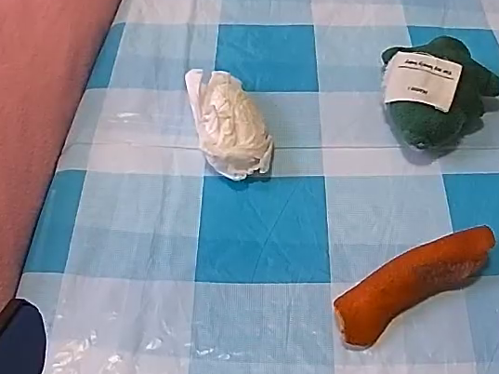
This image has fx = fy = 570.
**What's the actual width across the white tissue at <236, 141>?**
approx. 1.2 in

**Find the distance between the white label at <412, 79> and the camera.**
approx. 10.8 in

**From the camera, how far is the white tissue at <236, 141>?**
approx. 10.4 in

